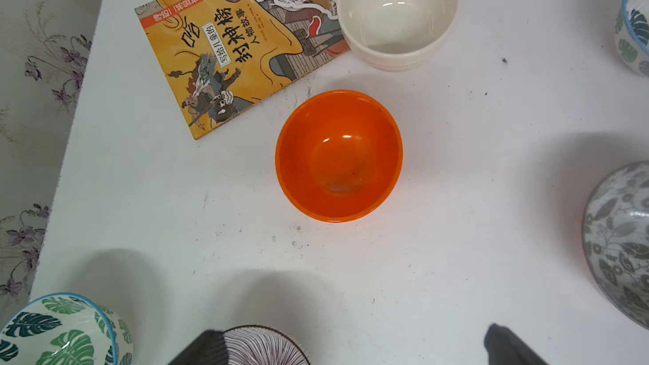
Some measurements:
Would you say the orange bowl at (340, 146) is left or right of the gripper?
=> Left.
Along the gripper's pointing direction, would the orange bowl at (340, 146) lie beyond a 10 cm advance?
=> Yes.
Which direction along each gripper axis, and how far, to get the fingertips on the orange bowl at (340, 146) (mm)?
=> Left by 16 mm / down by 22 mm / forward by 208 mm.
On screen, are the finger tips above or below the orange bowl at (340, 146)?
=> Below.
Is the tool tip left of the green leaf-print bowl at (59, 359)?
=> No.
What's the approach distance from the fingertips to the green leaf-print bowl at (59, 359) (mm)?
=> 117 mm.
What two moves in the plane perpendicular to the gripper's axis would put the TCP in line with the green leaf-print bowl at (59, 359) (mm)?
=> Left by 285 mm / down by 189 mm.
